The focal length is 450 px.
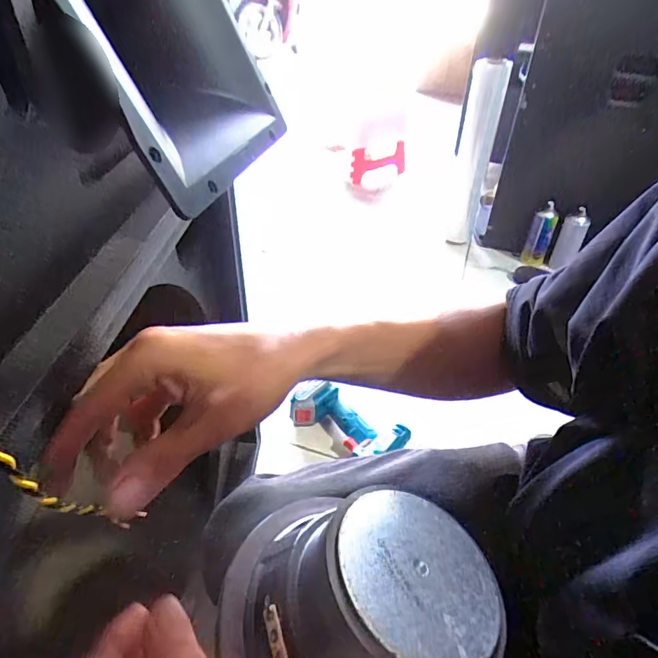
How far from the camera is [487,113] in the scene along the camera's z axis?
123.0cm

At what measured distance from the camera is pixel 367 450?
2.430ft

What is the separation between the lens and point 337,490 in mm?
330

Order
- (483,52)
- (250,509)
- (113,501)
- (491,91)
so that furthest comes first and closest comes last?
(491,91)
(483,52)
(250,509)
(113,501)

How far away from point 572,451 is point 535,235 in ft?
3.547

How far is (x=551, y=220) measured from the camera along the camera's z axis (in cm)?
120.9

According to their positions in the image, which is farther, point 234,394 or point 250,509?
point 250,509

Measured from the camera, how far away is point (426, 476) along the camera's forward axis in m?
0.350

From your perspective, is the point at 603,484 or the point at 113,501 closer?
the point at 113,501

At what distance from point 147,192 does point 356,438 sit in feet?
1.873

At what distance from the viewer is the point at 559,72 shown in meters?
1.102

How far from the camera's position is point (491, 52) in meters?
1.067

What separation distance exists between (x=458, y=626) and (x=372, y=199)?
1592 mm

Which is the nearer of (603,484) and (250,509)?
(603,484)

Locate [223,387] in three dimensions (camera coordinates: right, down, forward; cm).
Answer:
(-5.1, 2.8, 21.8)

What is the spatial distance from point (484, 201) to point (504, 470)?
4.120ft

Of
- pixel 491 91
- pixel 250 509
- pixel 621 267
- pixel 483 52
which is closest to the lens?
pixel 621 267

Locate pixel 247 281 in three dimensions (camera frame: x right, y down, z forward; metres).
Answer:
(-0.366, -0.212, 2.007)

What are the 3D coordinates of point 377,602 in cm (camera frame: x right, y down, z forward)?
(2.2, 12.2, 20.0)

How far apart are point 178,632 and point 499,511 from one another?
0.748 feet

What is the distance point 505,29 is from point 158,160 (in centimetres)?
117.8

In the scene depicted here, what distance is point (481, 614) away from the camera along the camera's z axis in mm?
217

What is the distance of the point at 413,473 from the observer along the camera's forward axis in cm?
35.3
